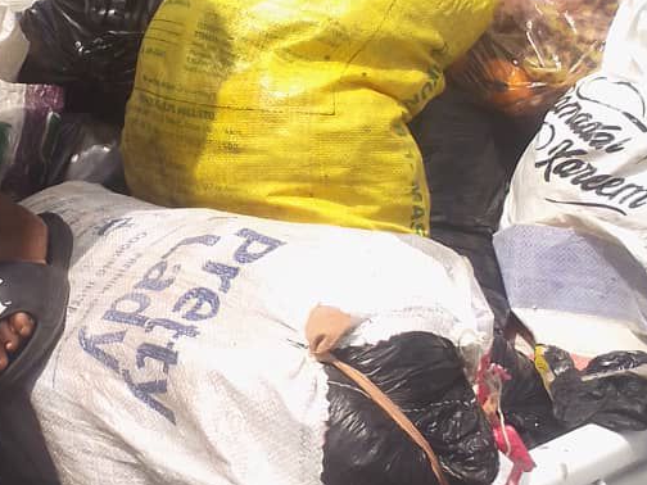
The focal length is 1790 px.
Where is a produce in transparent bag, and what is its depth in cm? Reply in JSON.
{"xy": [544, 27], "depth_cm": 308.2}
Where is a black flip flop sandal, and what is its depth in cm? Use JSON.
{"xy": [8, 299], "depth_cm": 235.9}
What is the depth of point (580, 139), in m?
2.73
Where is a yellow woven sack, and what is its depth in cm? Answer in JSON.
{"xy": [316, 46], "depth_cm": 265.1}
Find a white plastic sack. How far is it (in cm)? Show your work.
Position in the image: (215, 382)
Edges: (14, 465), (471, 275)
Span in the image = √((471 − 14)² + (465 − 275)²) = 495 px
Real span ≈ 60.7 cm
Depth = focal length × real span / span in the image = 1790 × 60.7 / 495 = 219.5 cm
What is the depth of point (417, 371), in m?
2.09
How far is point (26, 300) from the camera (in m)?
2.36
